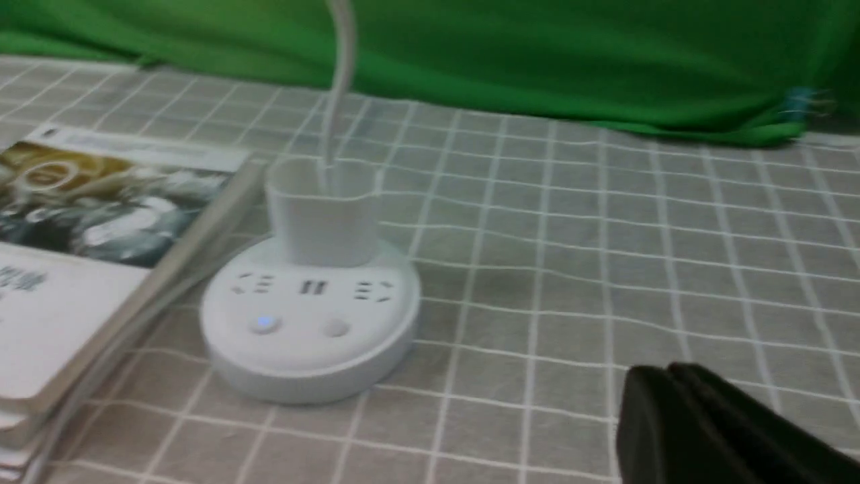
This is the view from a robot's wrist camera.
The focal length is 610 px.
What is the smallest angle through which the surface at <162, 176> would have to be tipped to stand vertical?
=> 89°
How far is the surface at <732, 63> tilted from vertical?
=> 7°
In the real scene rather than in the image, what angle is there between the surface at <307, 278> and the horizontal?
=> 1°
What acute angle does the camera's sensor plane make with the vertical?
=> 40°
